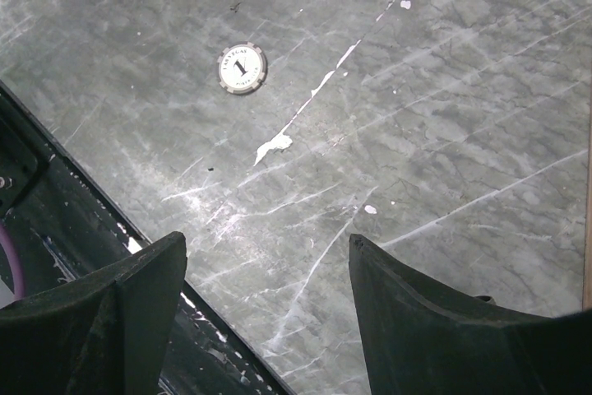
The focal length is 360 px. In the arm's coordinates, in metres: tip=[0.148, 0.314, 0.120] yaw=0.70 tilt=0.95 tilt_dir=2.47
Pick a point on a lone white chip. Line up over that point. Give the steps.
Lone white chip: at (242, 67)
Spot straight below the gripper: (313, 229)
Gap right in the image ≈ -0.053 m
Gap up in the image ≈ 0.120 m
Image right, in the arm's axes = (cos(yaw), sin(yaw)) = (cos(0.70), sin(0.70)) = (0.765, 0.644)
Image up, in the arm's axes = (-sin(yaw), cos(yaw)) = (-0.644, 0.765)
Move = gap right × image right + gap up × image up = -0.053 × (0.765, 0.644) + 0.120 × (-0.644, 0.765) = (-0.118, 0.058) m
Target = tip + move = (0.148, 0.314) + (-0.118, 0.058) = (0.030, 0.372) m
Length of the move = √((-0.118)² + 0.058²) = 0.131 m
Lined up to begin with (within 0.02 m)? 0.131 ≥ 0.02, so no
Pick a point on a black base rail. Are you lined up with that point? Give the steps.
Black base rail: at (89, 214)
Spot straight below the gripper: (313, 229)
Gap right in the image ≈ -0.191 m
Gap up in the image ≈ 0.011 m
Image right, in the arm's axes = (cos(yaw), sin(yaw)) = (cos(0.70), sin(0.70)) = (0.765, 0.644)
Image up, in the arm's axes = (-sin(yaw), cos(yaw)) = (-0.644, 0.765)
Move = gap right × image right + gap up × image up = -0.191 × (0.765, 0.644) + 0.011 × (-0.644, 0.765) = (-0.153, -0.115) m
Target = tip + move = (0.148, 0.314) + (-0.153, -0.115) = (-0.005, 0.199) m
Length of the move = √((-0.153)² + (-0.115)²) = 0.191 m
Lined up (within 0.02 m)? 0.191 ≥ 0.02, so no
